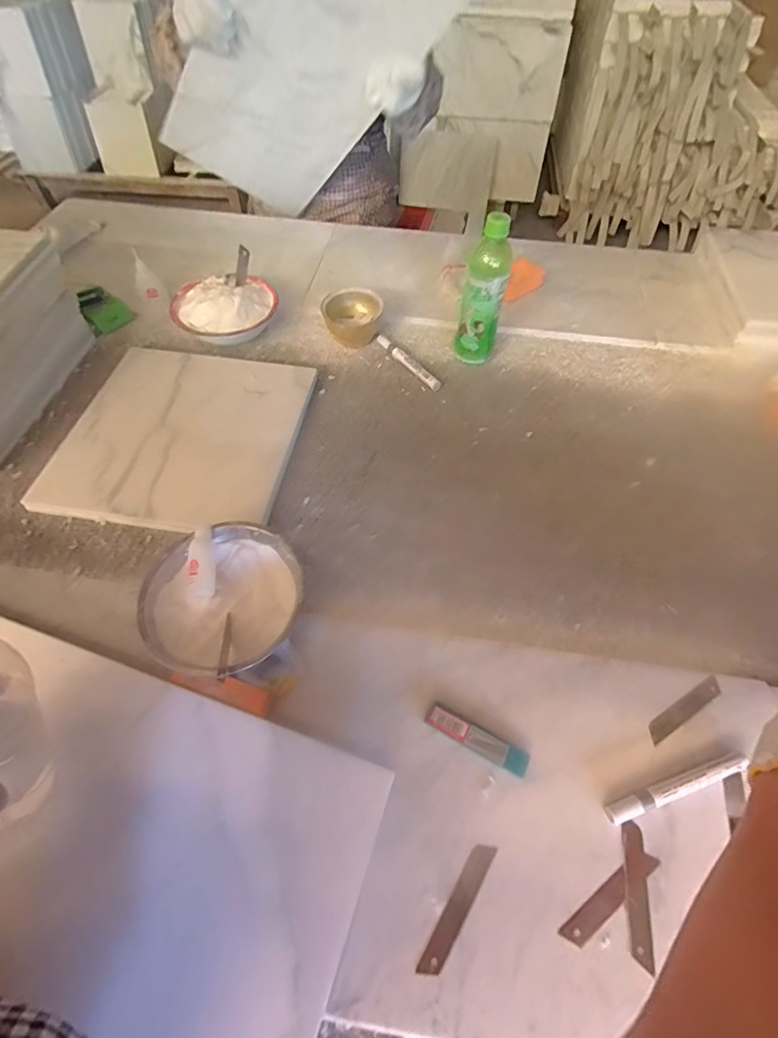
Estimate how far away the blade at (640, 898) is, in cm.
37.9
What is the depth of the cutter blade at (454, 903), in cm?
37.3
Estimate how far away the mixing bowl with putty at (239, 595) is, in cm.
48.7
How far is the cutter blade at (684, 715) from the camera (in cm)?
45.6
